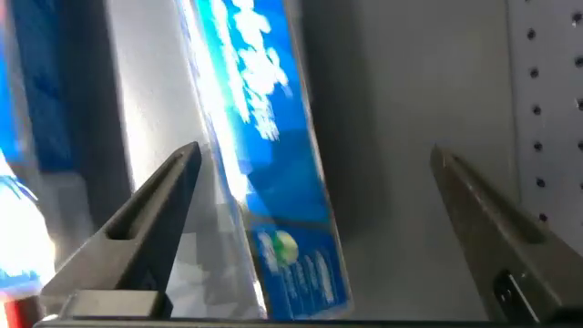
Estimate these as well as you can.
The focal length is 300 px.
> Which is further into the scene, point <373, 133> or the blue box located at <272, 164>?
point <373, 133>
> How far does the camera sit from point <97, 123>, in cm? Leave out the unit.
13.5
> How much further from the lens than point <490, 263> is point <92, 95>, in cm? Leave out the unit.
4.5
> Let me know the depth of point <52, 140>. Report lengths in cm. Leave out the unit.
10.5
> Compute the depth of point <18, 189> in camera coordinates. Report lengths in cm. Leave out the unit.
9.5
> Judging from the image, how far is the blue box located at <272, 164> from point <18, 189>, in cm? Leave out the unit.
8.2
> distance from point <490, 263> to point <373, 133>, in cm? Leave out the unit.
10.1
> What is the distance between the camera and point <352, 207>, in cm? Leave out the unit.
17.7
